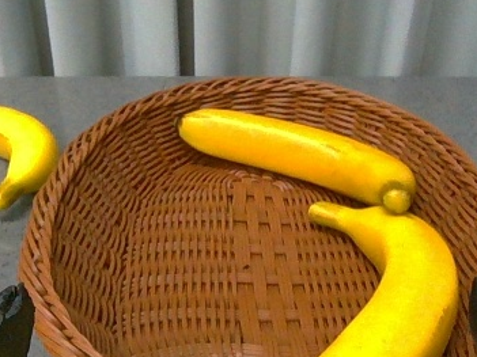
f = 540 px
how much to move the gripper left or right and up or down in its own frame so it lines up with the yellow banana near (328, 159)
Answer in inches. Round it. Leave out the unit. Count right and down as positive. (3, 4)
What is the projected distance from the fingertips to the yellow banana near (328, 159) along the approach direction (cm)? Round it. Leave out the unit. 25
